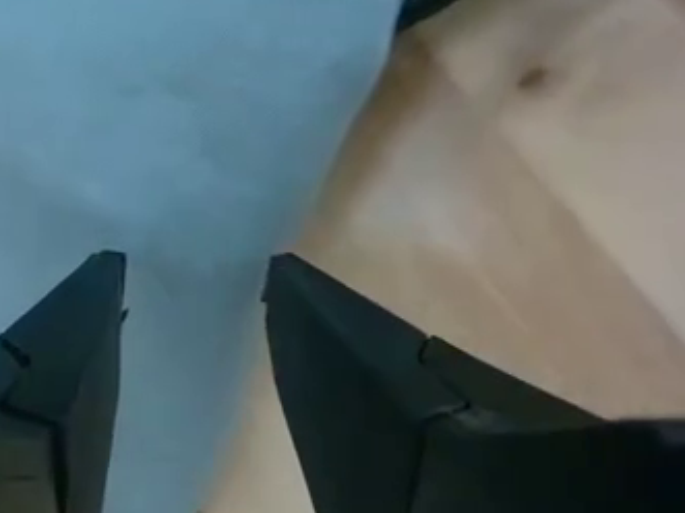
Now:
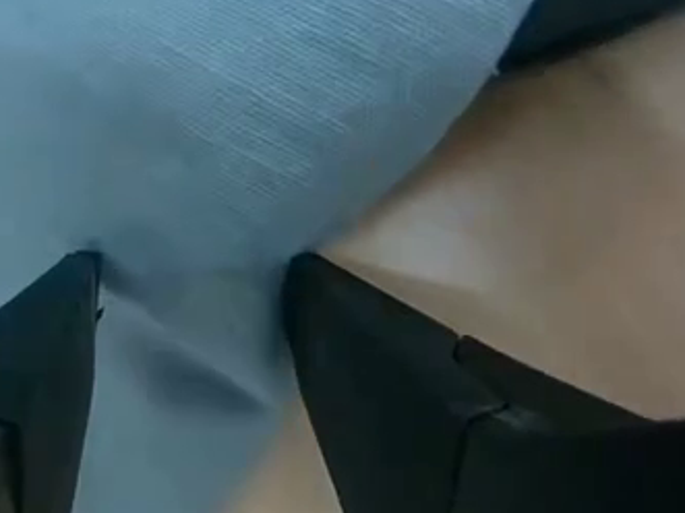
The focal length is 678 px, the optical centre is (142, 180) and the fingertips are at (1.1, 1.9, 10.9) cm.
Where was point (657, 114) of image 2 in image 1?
[458, 76]
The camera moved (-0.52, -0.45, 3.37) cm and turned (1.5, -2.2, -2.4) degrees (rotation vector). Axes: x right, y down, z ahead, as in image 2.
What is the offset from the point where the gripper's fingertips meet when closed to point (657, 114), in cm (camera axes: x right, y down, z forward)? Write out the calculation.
Match in image 1: (458, 76)
Lens distortion: small
Without the rotation = (458, 76) rotated by (-1.5, 2.2, 2.4) degrees = (493, 106)
Parallax in x = 493 - 657 = -164 px
Pixels from centre = 493 - 142 = 351 px
Depth = (focal length × move right - pixels from centre × move ahead) / parallax = (678 × (-0.52) - 351 × 3.37) / (-164) = (-352.56 - 1182.87) / (-164) = -1535.43 / (-164) = 9.4 cm
Right of the camera = (x - centre x) × depth / focal length = (657 - 142) × 9.4 / 678 = 7.1 cm
Down from the camera = (y - centre y) × depth / focal length = (114 - 180) × 9.4 / 678 = -0.9 cm
From the fingertips = (right, down, depth) - fingertips = (7.1, -0.9, 9.4) - (1.1, 1.9, 10.9) = (6.0, -2.8, -1.5) cm
If I closed now, would that point be between the fingertips? no
